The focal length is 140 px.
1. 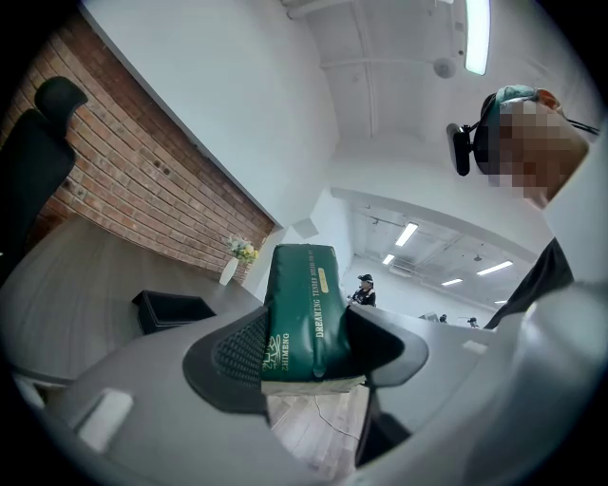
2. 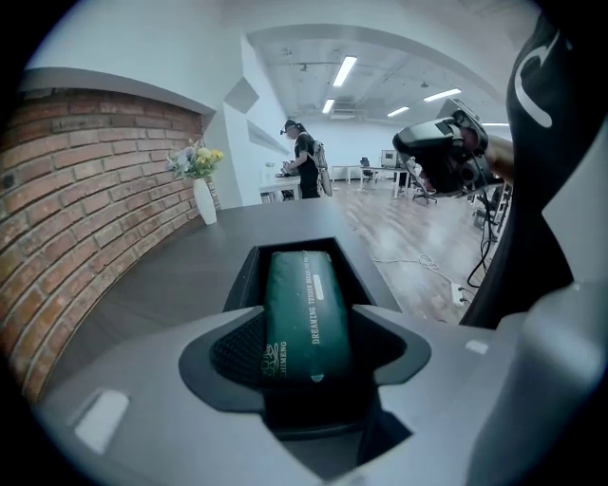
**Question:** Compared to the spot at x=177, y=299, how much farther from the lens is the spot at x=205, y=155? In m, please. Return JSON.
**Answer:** {"value_m": 0.25}

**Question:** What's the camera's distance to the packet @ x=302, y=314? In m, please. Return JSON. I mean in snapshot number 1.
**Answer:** {"value_m": 0.10}

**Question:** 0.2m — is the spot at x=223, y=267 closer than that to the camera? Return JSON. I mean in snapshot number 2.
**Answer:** {"value": false}

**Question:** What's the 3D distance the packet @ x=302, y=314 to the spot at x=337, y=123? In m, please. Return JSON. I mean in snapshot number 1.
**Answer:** {"value_m": 2.36}

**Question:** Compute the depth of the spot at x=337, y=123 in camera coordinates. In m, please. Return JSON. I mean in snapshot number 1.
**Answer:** {"value_m": 1.67}

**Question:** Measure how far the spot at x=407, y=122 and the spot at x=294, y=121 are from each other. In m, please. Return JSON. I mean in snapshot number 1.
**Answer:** {"value_m": 1.56}

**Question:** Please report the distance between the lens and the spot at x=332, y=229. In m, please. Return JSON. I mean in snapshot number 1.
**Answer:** {"value_m": 2.70}

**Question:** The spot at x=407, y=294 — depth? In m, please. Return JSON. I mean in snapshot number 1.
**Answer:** {"value_m": 4.68}

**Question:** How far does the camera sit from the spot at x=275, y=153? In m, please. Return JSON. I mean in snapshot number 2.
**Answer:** {"value_m": 2.93}

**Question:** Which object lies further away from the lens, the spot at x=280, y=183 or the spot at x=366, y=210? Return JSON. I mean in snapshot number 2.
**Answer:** {"value": "spot at x=366, y=210"}

